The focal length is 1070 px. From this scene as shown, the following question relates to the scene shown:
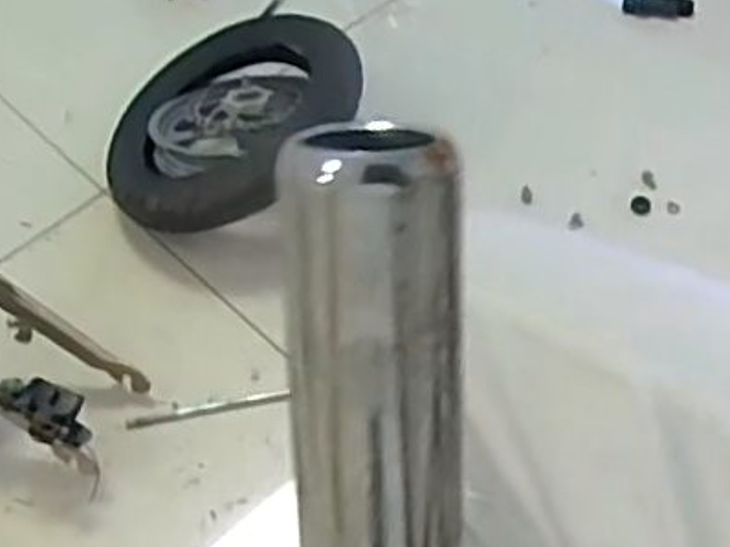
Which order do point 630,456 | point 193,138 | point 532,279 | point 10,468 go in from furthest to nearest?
point 193,138, point 10,468, point 532,279, point 630,456

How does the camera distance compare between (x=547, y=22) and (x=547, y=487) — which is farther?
(x=547, y=22)

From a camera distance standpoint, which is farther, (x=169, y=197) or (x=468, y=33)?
(x=468, y=33)

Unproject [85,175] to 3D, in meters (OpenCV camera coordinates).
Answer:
(-0.309, -0.108, 1.172)

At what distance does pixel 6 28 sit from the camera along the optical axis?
52.43 inches

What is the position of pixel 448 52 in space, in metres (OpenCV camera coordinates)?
(0.101, -0.269, 1.305)

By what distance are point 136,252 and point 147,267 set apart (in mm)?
23

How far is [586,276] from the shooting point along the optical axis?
0.447 metres

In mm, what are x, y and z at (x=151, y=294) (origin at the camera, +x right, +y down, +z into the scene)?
(-216, 21, 1076)

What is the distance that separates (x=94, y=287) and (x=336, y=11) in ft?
1.598

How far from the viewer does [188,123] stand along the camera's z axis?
1.099 meters

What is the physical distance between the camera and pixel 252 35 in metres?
1.147

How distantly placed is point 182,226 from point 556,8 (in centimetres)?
55.6

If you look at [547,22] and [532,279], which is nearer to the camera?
[532,279]

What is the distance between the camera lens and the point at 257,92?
1.102 metres

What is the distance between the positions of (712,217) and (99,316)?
2.075 ft

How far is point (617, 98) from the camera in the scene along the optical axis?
1.296 meters

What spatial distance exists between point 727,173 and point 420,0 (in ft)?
1.437

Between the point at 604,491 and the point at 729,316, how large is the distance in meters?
0.087

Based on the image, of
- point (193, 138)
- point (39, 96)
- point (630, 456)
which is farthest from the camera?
point (39, 96)

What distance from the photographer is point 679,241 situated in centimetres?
109.9

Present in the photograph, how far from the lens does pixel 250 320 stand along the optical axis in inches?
41.12

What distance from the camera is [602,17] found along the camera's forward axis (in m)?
1.300
